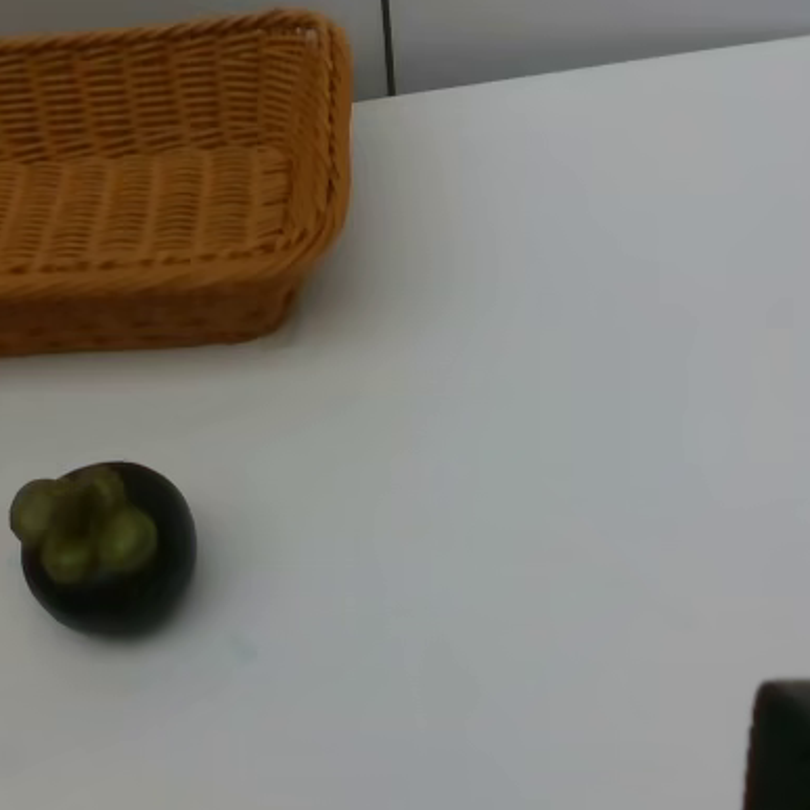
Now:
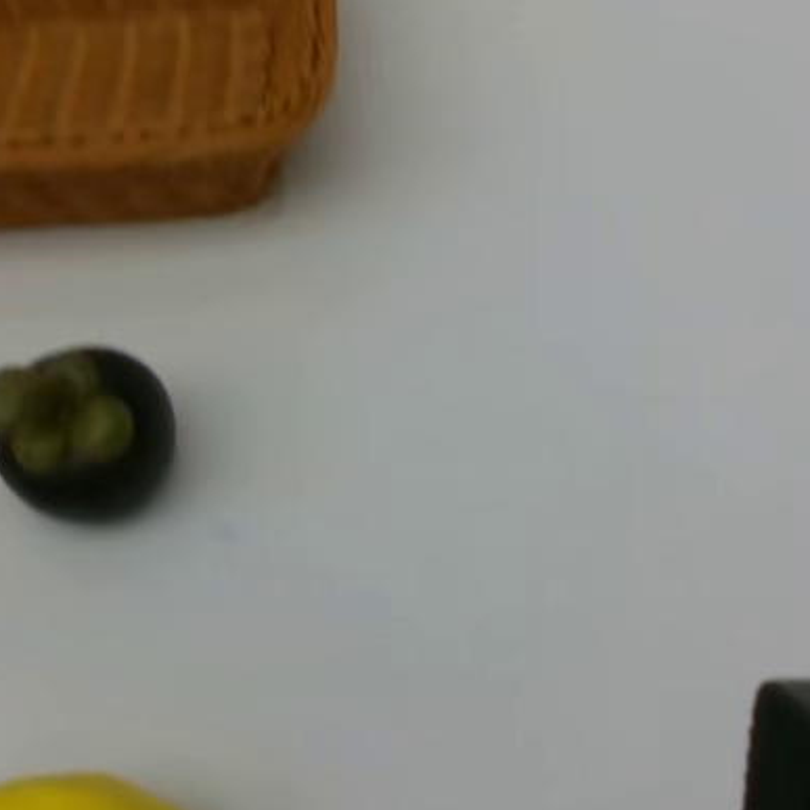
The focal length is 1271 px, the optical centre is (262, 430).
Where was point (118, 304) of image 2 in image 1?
[143, 422]
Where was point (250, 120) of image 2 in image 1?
[269, 248]
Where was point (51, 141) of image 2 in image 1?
[82, 267]
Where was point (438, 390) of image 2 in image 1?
[449, 506]
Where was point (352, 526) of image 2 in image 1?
[367, 637]
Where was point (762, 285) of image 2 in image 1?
[760, 408]
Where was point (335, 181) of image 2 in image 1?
[351, 306]
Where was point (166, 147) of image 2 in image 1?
[191, 276]
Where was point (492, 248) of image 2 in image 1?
[501, 370]
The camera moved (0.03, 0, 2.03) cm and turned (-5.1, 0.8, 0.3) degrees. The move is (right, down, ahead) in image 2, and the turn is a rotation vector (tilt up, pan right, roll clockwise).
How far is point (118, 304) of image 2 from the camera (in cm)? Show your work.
Same point in image 1: (143, 422)
Lens distortion: small
With the camera's turn undone = (143, 422) rotated by (5.1, -0.8, -0.3) degrees = (124, 309)
Parallax in x = 124 - 118 = 6 px, too small to triangulate
Depth by eye: about 50.4 cm
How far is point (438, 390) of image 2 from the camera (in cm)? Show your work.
Same point in image 1: (449, 506)
Lens distortion: small
With the camera's turn undone = (449, 506) rotated by (5.1, -0.8, -0.3) degrees = (431, 392)
Parallax in x = 431 - 438 = -7 px, too small to triangulate
Depth by eye: about 45.6 cm
